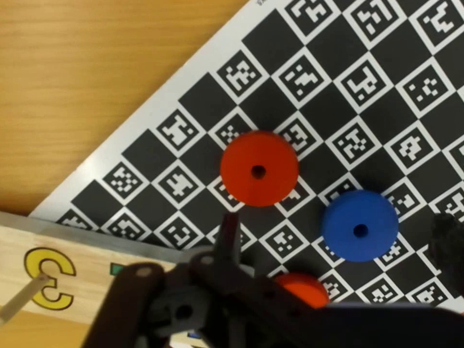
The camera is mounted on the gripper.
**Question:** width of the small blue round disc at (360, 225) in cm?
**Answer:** A gripper closing on the small blue round disc at (360, 225) needs an opening of about 3.7 cm.

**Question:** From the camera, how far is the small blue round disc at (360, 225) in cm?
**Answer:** The distance from the camera to the small blue round disc at (360, 225) is 18.0 cm.

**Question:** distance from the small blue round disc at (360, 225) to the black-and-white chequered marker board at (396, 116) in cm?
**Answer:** The small blue round disc at (360, 225) and the black-and-white chequered marker board at (396, 116) are 5.7 cm apart.

